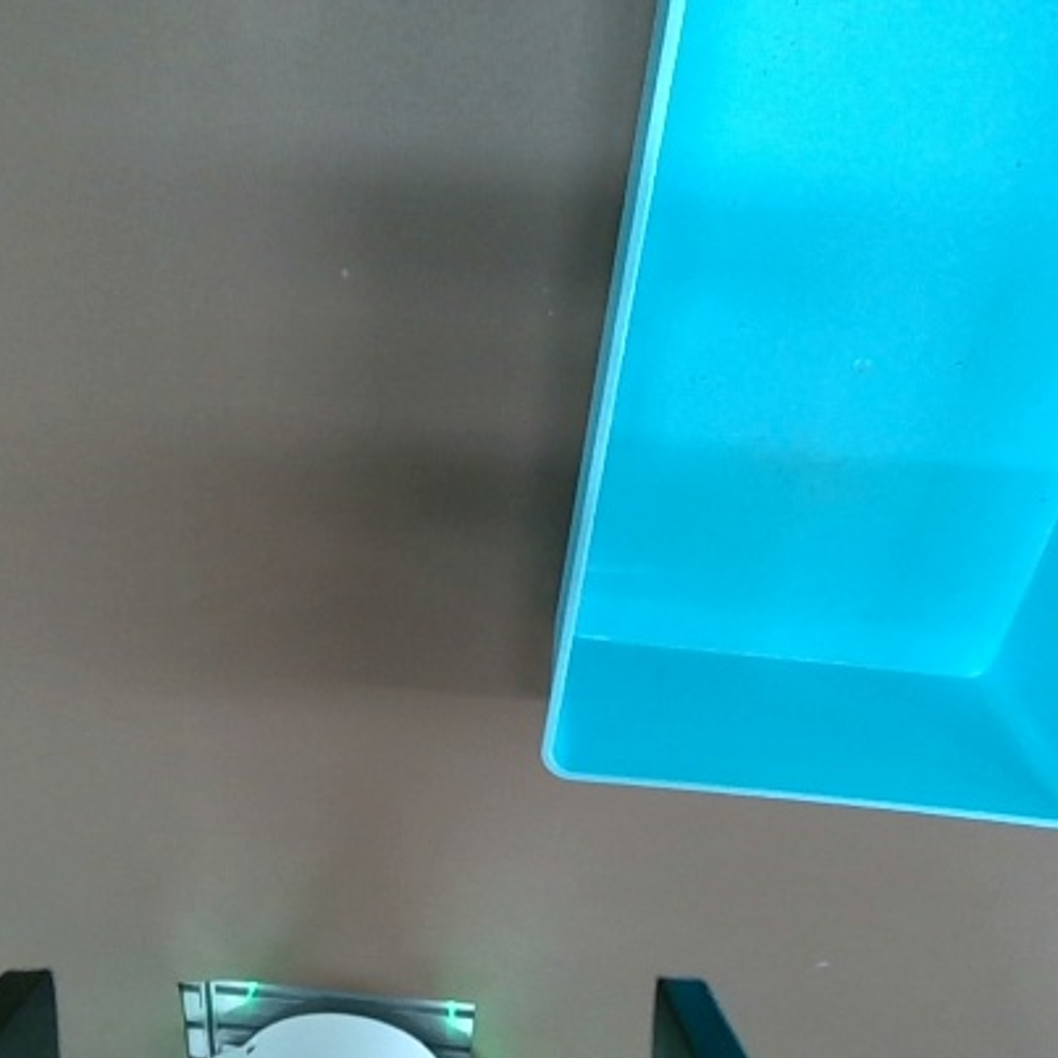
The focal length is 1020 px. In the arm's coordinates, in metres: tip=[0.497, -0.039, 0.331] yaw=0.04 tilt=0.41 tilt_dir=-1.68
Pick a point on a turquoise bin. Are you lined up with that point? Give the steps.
Turquoise bin: pixel (925, 486)
Spot straight below the gripper: (445, 394)
Error right in the picture ≈ 0.219 m
Error up in the picture ≈ -0.039 m
Picture right, in the arm's axes = (cos(yaw), sin(yaw)) = (cos(0.04), sin(0.04)) = (0.999, 0.040)
Picture up, in the arm's axes = (-sin(yaw), cos(yaw)) = (-0.040, 0.999)
Move = error right · picture right + error up · picture up = 0.219 · (0.999, 0.040) + (-0.039) · (-0.040, 0.999) = (0.220, -0.030) m
Goal = tip + move = (0.497, -0.039) + (0.220, -0.030) = (0.717, -0.069) m
Length of the move = √(0.220² + (-0.030)²) = 0.222 m
Lined up (within 0.02 m)? 0.222 ≥ 0.02, so no
